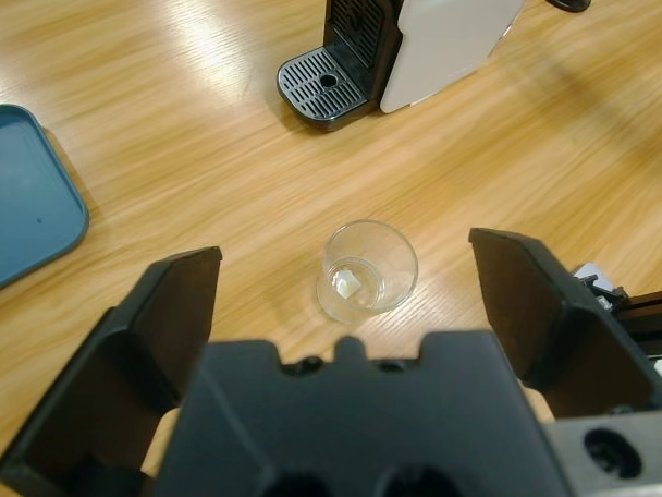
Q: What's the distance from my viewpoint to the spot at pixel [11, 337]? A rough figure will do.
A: Approximately 26cm.
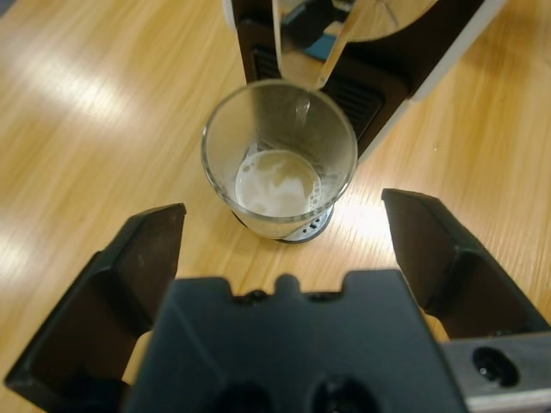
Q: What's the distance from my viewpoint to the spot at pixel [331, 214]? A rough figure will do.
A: Approximately 20cm.
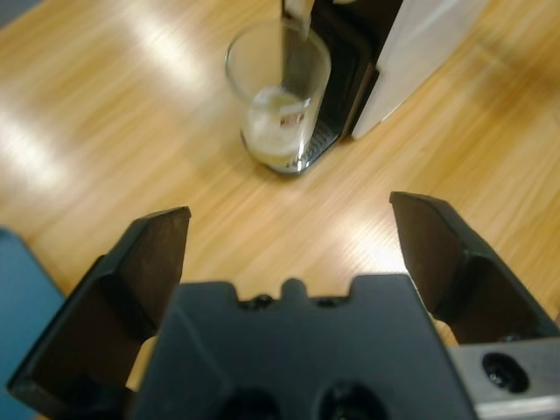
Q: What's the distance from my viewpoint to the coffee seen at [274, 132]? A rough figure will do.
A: Approximately 20cm.
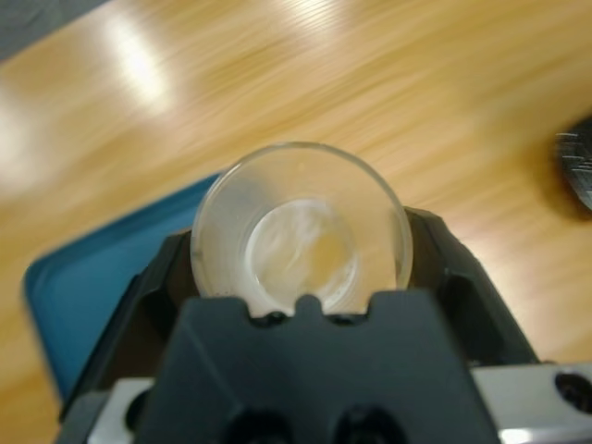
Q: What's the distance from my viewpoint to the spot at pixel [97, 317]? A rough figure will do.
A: Approximately 24cm.
